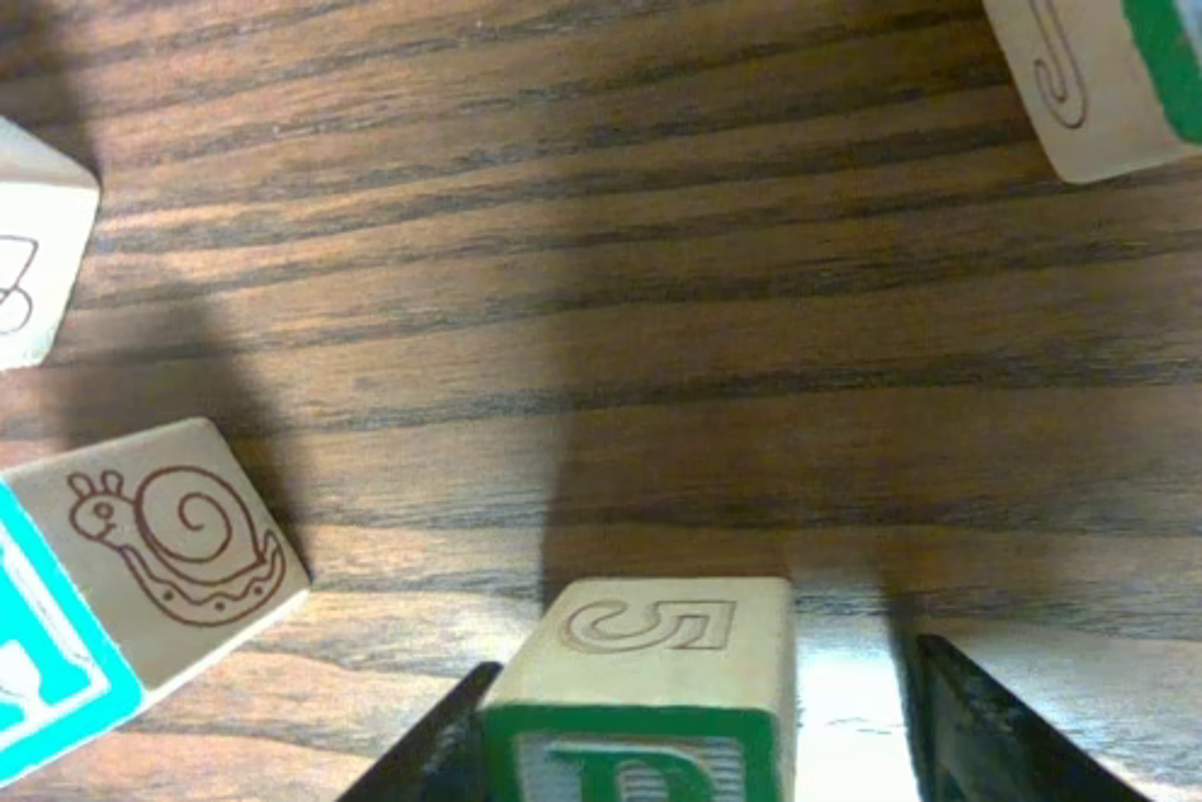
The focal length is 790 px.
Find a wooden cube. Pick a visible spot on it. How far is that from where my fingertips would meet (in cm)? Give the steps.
Where the fingertips would meet: pixel (688, 721), depth ~ 9.5 cm
Wooden cube: pixel (112, 568), depth ~ 8.8 cm
Ahead = object depth - fingertip depth = 8.8 - 9.5 = -0.7 cm
Right of the fingertips ~ -6.5 cm
Down from the fingertips ~ -2.0 cm
Distance = sqrt(ahead**2 + right**2 + down**2) = sqrt((-0.7)**2 + (-6.5)**2 + (-2.0)**2) = 6.8 cm
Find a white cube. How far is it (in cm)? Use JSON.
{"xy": [10, 197], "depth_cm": 9.4}
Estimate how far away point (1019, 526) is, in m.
0.096
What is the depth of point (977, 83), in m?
0.086
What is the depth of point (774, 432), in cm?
9.8
